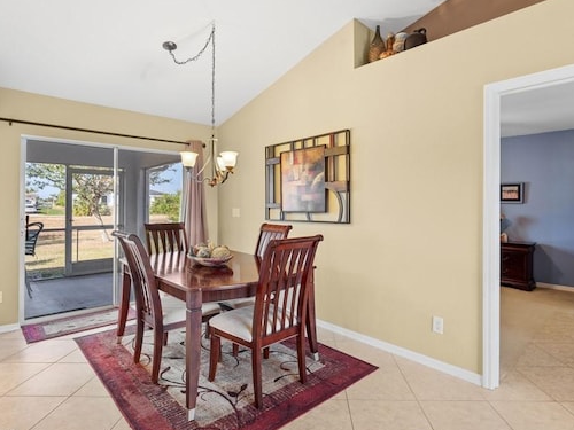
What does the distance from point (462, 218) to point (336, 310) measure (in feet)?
5.13

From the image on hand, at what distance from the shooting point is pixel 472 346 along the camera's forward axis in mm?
2370

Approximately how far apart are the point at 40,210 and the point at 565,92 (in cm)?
578

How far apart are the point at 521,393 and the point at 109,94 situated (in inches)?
185

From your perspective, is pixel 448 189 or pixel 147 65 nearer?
pixel 448 189

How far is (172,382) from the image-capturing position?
2433mm

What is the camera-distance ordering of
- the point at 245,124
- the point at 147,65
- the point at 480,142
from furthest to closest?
the point at 245,124 > the point at 147,65 > the point at 480,142

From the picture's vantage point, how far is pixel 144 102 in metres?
4.10

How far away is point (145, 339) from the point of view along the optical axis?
3.16 meters

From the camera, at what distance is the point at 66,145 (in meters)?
3.92

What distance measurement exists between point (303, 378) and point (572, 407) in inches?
67.5

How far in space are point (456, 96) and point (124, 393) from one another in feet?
10.3

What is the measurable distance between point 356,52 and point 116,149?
306 centimetres

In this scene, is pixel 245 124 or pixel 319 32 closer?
pixel 319 32

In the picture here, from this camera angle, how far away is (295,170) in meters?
3.67

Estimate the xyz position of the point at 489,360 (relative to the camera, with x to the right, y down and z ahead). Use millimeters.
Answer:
(1415, 1013, 2264)

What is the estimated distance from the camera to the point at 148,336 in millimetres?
3215

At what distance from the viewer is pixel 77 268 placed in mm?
4826

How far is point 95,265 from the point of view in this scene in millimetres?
4692

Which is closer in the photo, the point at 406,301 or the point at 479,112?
the point at 479,112

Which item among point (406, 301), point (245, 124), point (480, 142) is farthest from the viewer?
point (245, 124)

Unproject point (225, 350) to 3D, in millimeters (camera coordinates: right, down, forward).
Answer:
(-523, 1171, 2953)

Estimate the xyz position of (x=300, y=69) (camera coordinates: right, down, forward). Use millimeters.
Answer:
(156, -1630, 3654)
